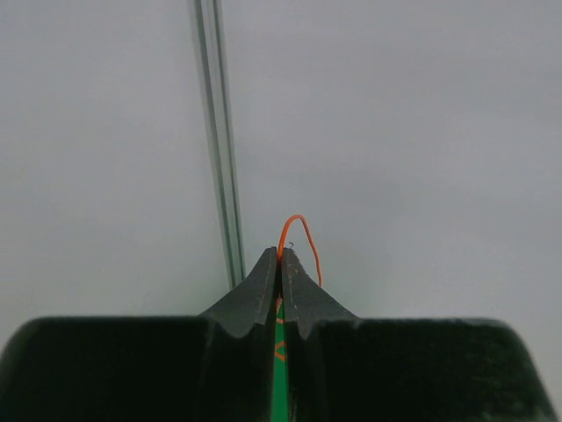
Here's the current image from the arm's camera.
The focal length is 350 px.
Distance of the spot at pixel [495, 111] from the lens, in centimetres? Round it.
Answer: 37 centimetres
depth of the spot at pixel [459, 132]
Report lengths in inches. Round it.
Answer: 16 inches
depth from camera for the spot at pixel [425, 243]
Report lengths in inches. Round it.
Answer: 20 inches
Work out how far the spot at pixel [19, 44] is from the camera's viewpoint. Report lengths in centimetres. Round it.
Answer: 28 centimetres
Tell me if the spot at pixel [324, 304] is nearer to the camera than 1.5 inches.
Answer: nope
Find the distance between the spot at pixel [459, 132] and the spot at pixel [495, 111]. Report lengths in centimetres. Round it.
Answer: 4 centimetres
